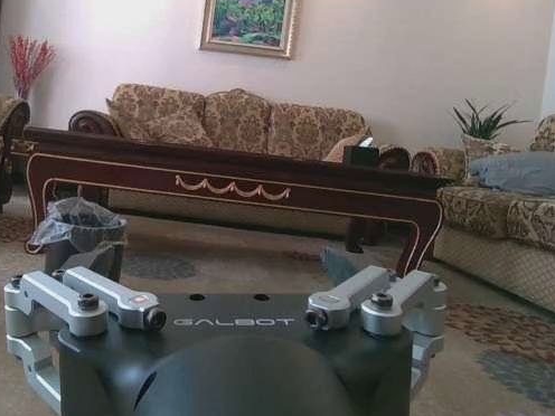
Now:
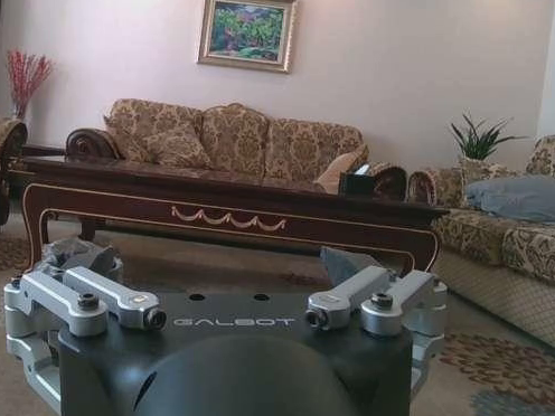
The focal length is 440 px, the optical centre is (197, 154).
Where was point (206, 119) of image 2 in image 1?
[208, 103]
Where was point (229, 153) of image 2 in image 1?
[232, 138]
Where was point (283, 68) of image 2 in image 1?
[285, 54]
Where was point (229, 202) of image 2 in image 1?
[234, 172]
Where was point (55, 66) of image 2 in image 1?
[57, 52]
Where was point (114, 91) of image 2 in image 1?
[116, 78]
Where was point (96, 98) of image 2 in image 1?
[98, 86]
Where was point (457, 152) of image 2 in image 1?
[459, 135]
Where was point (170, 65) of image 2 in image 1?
[172, 51]
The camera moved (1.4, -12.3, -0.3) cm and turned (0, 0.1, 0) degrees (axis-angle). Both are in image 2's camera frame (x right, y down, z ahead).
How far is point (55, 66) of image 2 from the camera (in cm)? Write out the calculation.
Same point in image 1: (57, 52)
Lens distortion: small
Corrected for the turn = (57, 52) rotated by (0, -0.1, 0) degrees = (56, 52)
Shift in y = 52 - 66 = -14 px
Pixels from centre = 52 - 154 = -102 px
Depth = (focal length * move down - pixels from centre * move ahead) / shift = (440 * (-12.3) - (-102) * (-0.3)) / (-14) = (-5412 - 30.6) / (-14) = -5442.6 / (-14) = 388.8 cm
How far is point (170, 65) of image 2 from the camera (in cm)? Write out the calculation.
Same point in image 1: (172, 51)
Lens distortion: small
Corrected for the turn = (172, 51) rotated by (0, -0.1, 0) degrees = (171, 51)
Shift in y = 51 - 65 = -14 px
Pixels from centre = 51 - 154 = -103 px
Depth = (focal length * move down - pixels from centre * move ahead) / shift = (440 * (-12.3) - (-103) * (-0.3)) / (-14) = (-5412 - 30.9) / (-14) = -5442.9 / (-14) = 388.8 cm
